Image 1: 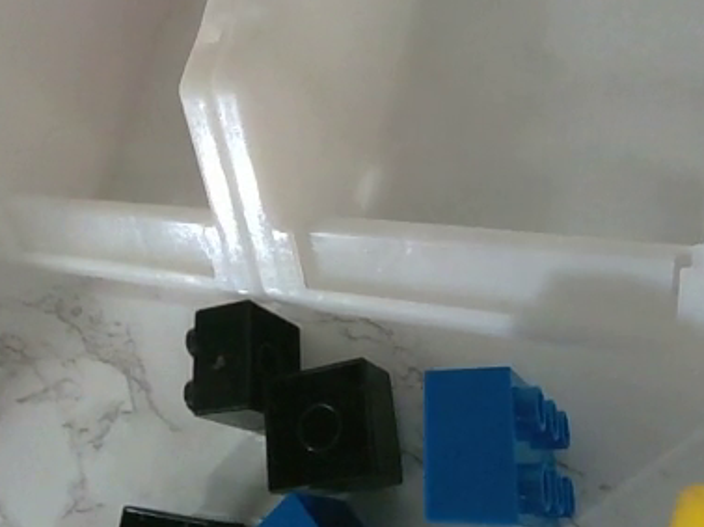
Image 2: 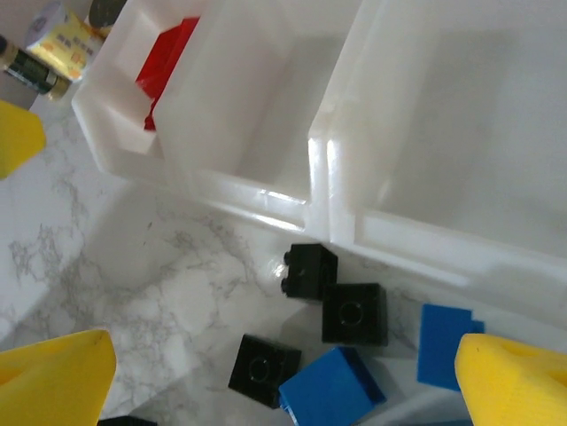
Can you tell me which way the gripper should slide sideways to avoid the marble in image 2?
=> Right
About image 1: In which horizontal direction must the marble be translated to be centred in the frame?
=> Right
